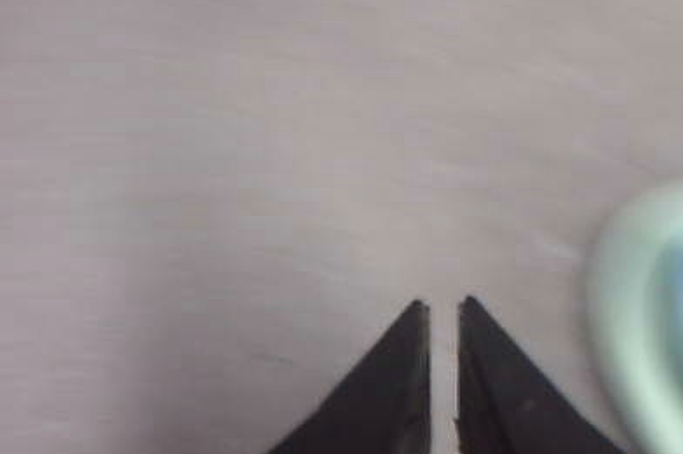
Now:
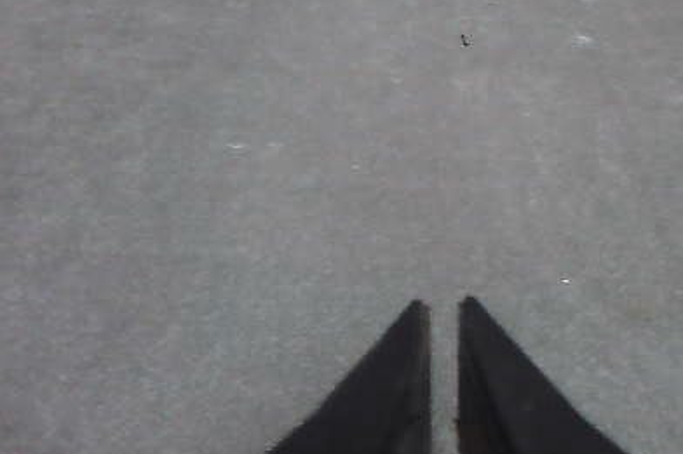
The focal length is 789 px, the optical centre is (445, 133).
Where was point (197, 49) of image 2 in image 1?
out of view
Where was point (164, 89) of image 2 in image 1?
out of view
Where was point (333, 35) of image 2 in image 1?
[106, 10]
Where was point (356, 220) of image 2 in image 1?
[137, 236]
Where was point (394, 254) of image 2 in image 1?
[174, 270]
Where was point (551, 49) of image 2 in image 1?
[327, 11]
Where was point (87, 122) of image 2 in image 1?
out of view
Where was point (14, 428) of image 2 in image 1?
out of view
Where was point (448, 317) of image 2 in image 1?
[223, 328]
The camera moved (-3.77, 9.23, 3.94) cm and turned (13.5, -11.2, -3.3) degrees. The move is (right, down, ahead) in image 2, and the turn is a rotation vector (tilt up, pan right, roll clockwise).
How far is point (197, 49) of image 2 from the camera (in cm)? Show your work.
Same point in image 1: out of view, so can't triangulate
Depth ≈ 44.0 cm
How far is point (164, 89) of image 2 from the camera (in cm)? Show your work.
Same point in image 1: out of view, so can't triangulate
Depth ≈ 40.1 cm
